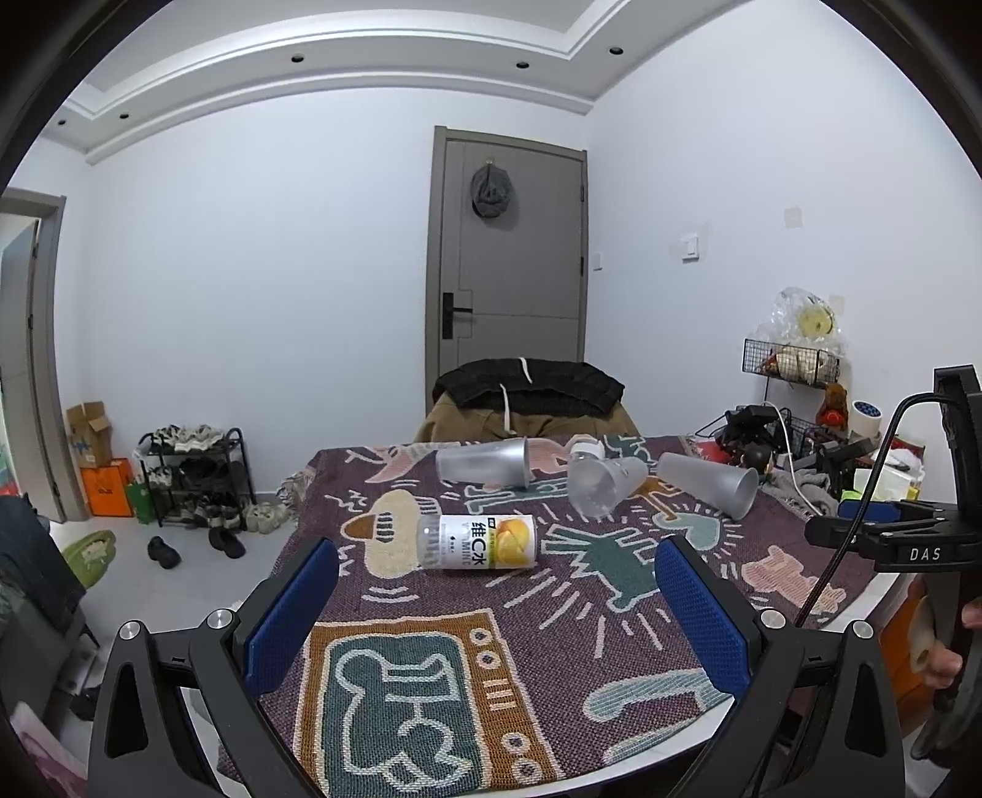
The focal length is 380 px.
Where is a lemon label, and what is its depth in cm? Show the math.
Pixel: (472, 541)
Edge pixels: (440, 542), (536, 542)
Size in pixels = 536 − 440 = 96 px
Physical size ≈ 10.2 cm
Distance = focal length × physical size / size in pixels = 380 × 10.2 / 96 = 40.4 cm
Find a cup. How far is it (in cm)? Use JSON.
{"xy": [724, 486], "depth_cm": 50.5}
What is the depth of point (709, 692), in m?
0.223
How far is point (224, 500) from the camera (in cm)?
159.9
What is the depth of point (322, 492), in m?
0.536
